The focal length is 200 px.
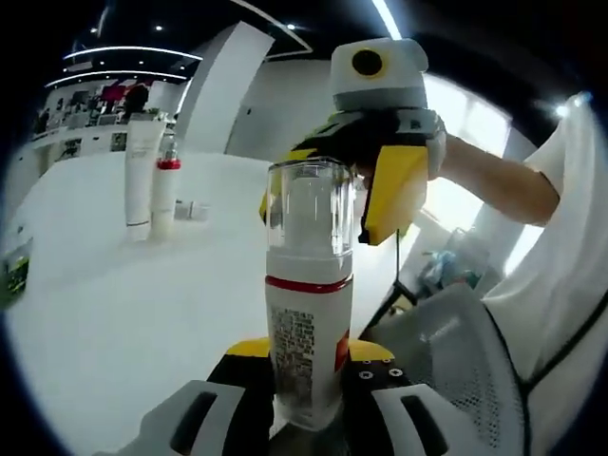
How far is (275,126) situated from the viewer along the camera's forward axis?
8.577ft

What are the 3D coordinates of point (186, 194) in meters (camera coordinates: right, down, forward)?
(-0.329, -0.141, 0.442)

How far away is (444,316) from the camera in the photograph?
0.688 ft

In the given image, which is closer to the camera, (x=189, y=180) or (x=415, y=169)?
(x=415, y=169)

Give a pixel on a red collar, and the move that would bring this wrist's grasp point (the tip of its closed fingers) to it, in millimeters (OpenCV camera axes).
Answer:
(168, 164), offset (-205, -171, 94)

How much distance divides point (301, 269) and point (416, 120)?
4.56 inches

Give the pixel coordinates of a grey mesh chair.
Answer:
[456, 351]

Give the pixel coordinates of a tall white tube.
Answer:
(142, 171)

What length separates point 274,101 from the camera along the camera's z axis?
2527 millimetres

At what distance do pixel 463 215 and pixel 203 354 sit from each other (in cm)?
232.1

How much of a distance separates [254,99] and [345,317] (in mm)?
3804

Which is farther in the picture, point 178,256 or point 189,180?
point 189,180

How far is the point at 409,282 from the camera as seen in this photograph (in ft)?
3.54

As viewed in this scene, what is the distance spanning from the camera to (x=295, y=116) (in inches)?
95.85

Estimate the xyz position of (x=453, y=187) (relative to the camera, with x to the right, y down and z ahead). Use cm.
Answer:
(151.2, -63.8, 167.1)

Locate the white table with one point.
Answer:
(114, 313)

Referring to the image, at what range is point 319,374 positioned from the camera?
6.9 centimetres

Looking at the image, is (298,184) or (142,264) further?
(142,264)

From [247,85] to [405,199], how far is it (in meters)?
3.06

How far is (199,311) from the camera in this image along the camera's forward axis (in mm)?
206

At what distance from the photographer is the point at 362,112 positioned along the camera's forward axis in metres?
0.13

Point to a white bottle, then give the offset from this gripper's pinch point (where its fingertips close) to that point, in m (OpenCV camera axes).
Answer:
(306,332), offset (0.001, -0.020, -0.057)

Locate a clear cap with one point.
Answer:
(312, 204)
